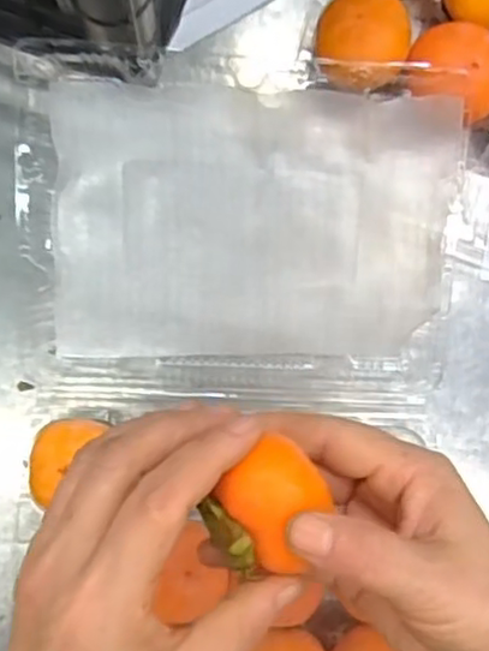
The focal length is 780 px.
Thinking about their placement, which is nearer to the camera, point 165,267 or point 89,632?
point 89,632

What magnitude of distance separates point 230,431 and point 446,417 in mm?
224

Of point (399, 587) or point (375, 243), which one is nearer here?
point (399, 587)

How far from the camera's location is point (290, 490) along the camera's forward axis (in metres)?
0.269

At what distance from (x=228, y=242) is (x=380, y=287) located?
0.085 m

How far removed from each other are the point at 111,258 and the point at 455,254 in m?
0.195

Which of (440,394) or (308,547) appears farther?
(440,394)

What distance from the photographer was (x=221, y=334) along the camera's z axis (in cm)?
42.9

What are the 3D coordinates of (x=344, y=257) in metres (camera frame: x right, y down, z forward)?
(0.054, -0.036, 0.416)

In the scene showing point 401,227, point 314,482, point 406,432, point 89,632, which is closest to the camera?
point 89,632

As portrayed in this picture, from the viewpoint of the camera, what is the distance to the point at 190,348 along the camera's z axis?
0.429 metres

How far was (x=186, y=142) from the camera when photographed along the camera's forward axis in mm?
404

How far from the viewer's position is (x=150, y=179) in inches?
16.12

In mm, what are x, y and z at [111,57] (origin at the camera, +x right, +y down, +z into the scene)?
(-65, -131, 385)

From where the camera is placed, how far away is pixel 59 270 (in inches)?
16.20

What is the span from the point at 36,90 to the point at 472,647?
315 mm

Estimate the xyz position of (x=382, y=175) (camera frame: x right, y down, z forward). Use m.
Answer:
(0.071, -0.077, 0.398)

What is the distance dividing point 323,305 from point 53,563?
0.220 metres

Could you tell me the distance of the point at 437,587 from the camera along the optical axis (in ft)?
0.837

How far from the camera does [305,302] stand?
1.397 feet

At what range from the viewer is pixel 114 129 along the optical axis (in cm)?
40.1

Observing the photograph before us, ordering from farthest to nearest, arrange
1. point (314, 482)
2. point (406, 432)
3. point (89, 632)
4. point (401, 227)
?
point (406, 432) > point (401, 227) > point (314, 482) > point (89, 632)

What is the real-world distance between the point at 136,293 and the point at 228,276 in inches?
1.97
